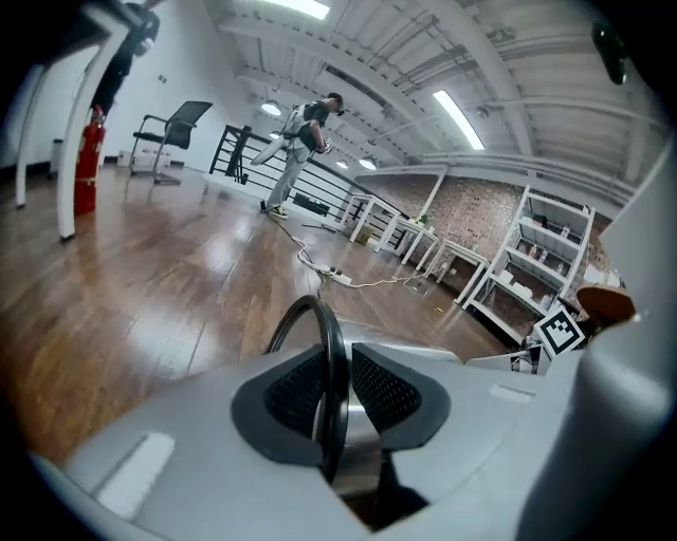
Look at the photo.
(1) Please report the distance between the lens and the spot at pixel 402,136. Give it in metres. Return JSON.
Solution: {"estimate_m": 3.35}
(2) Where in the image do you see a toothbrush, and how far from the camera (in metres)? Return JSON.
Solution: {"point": null, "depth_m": null}
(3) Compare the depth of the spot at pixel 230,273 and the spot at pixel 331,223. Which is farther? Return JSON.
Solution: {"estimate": "spot at pixel 331,223"}
